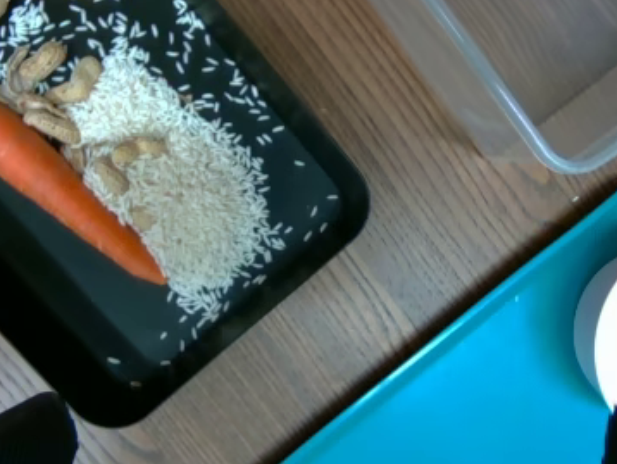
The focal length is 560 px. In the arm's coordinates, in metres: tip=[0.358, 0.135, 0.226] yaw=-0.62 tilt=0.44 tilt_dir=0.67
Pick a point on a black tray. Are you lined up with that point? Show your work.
Black tray: pixel (16, 261)
Going straight down, the gripper lands at: (288, 272)
Offset right in the image ≈ -0.149 m
Offset up in the image ≈ 0.006 m
Image right, in the arm's axes = (cos(yaw), sin(yaw)) = (cos(-0.62), sin(-0.62)) = (0.814, -0.581)
Image up, in the arm's axes = (-sin(yaw), cos(yaw)) = (0.581, 0.814)
Move = offset right · image right + offset up · image up = -0.149 · (0.814, -0.581) + 0.006 · (0.581, 0.814) = (-0.118, 0.091) m
Target = tip + move = (0.358, 0.135) + (-0.118, 0.091) = (0.240, 0.226) m
Length of the move = √((-0.118)² + 0.091²) = 0.149 m
Lined up (within 0.02 m)? 0.149 ≥ 0.02, so no
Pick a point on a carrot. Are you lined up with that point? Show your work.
Carrot: pixel (4, 145)
Going straight down, the gripper lands at: (288, 272)
Offset right in the image ≈ -0.144 m
Offset up in the image ≈ 0.067 m
Image right, in the arm's axes = (cos(yaw), sin(yaw)) = (cos(-0.62), sin(-0.62)) = (0.814, -0.581)
Image up, in the arm's axes = (-sin(yaw), cos(yaw)) = (0.581, 0.814)
Move = offset right · image right + offset up · image up = -0.144 · (0.814, -0.581) + 0.067 · (0.581, 0.814) = (-0.078, 0.138) m
Target = tip + move = (0.358, 0.135) + (-0.078, 0.138) = (0.280, 0.273) m
Length of the move = √((-0.078)² + 0.138²) = 0.159 m
Lined up (within 0.02 m)? 0.159 ≥ 0.02, so no
